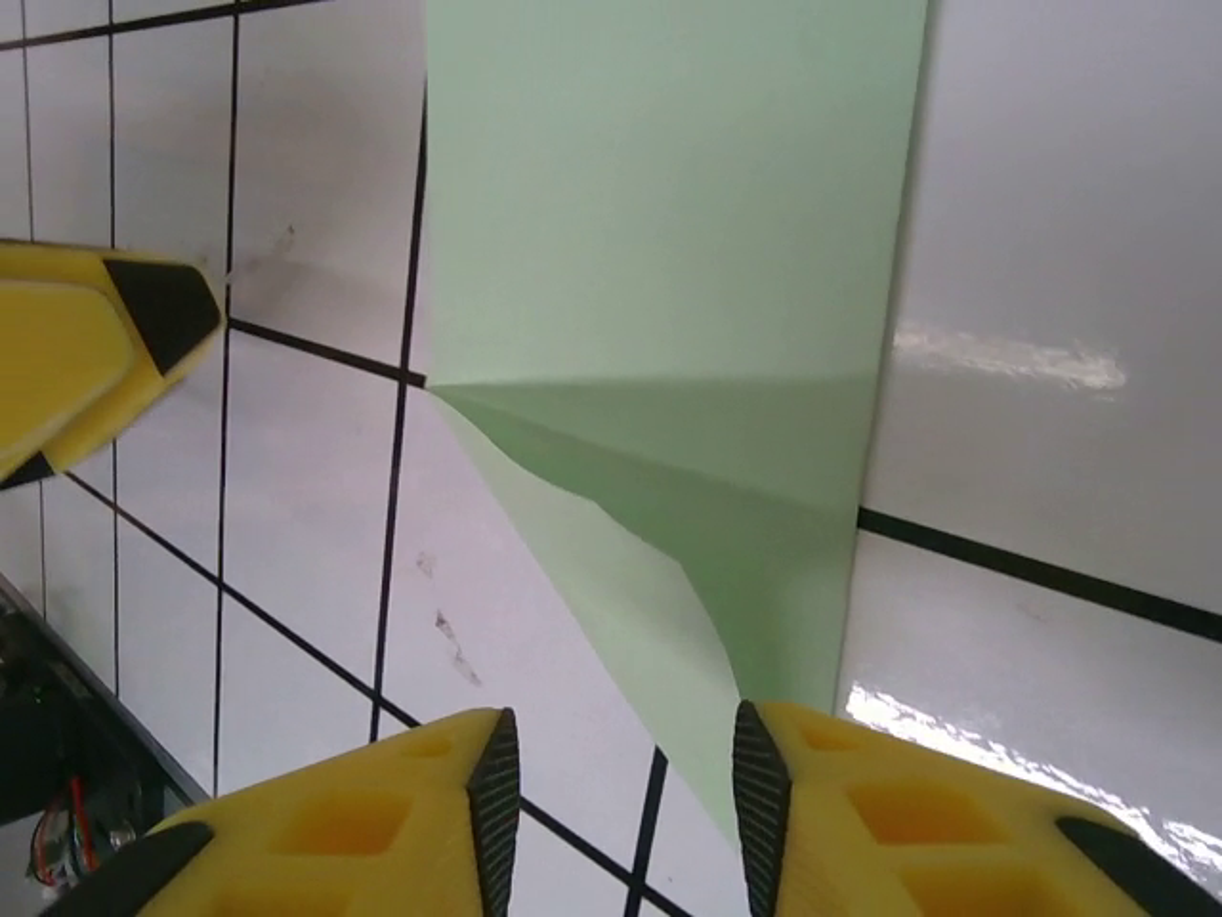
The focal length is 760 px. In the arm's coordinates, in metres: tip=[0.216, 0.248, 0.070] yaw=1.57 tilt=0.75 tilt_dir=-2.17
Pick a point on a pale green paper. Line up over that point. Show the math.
Pale green paper: at (669, 176)
Spot straight below the gripper: (823, 630)
Gap right in the image ≈ -0.030 m
Gap up in the image ≈ 0.088 m
Image right, in the arm's axes = (cos(yaw), sin(yaw)) = (cos(1.57), sin(1.57)) = (0.001, 1.000)
Image up, in the arm's axes = (-sin(yaw), cos(yaw)) = (-1.000, 0.001)
Move = gap right · image right + gap up · image up = -0.030 · (0.001, 1.000) + 0.088 · (-1.000, 0.001) = (-0.088, -0.030) m
Goal = tip + move = (0.216, 0.248) + (-0.088, -0.030) = (0.128, 0.218) m
Length of the move = √((-0.088)² + (-0.030)²) = 0.093 m
Lined up to begin with (within 0.02 m)? 0.093 ≥ 0.02, so no
